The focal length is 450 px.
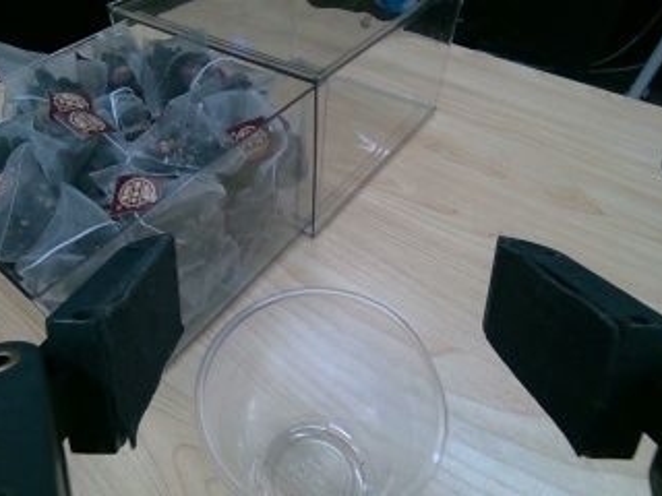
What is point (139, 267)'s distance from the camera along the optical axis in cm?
7.9

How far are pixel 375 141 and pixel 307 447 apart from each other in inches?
7.72

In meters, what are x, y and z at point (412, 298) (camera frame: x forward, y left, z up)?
(0.264, -0.046, -0.029)

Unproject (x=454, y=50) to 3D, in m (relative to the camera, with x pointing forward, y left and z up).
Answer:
(0.473, -0.126, 0.204)

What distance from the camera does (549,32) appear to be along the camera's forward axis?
1572mm

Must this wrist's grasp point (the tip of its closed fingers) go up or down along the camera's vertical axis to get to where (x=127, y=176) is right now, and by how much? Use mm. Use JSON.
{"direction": "up", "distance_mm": 36}

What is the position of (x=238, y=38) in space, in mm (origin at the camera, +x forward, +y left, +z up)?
(363, 76, 172)

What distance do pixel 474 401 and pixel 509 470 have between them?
32 mm

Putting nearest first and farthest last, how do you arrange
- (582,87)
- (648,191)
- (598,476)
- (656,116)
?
1. (598,476)
2. (648,191)
3. (656,116)
4. (582,87)

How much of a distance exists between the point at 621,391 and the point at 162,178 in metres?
0.168

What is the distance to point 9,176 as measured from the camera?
0.168 metres

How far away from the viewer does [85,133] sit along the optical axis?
188 mm

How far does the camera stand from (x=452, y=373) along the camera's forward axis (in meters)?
0.234

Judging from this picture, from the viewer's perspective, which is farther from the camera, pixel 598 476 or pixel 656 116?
pixel 656 116

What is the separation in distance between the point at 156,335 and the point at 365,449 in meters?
0.152

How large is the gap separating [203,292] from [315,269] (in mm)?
76

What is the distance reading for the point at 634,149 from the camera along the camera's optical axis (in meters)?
0.371

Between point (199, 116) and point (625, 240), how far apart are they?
276 millimetres

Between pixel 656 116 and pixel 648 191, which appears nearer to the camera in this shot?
pixel 648 191

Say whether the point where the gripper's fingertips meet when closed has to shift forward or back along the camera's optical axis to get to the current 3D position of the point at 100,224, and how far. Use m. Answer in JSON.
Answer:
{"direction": "forward", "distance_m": 0.049}

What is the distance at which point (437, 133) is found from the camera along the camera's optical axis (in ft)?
1.228

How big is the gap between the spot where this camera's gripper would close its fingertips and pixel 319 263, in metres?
0.164

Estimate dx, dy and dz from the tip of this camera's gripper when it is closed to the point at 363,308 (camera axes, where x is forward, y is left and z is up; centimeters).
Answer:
(3.8, -1.1, -1.4)

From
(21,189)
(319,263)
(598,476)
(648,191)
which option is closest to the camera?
(21,189)

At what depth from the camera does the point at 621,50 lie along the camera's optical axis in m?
1.677

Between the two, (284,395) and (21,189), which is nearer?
(21,189)

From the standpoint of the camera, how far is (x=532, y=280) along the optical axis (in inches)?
3.43
